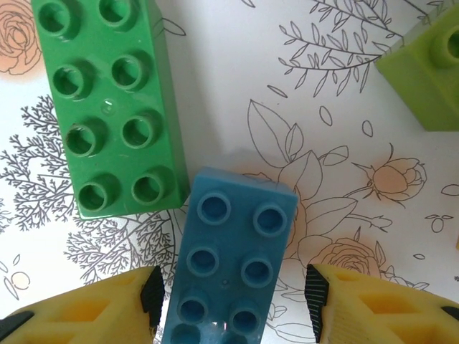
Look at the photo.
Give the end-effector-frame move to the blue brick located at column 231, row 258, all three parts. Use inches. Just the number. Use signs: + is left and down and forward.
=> [0.1, -0.4, -0.1]
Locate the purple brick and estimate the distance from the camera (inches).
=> not in view
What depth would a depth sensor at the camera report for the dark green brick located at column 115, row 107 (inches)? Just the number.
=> 3.1
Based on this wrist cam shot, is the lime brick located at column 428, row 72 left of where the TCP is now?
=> no
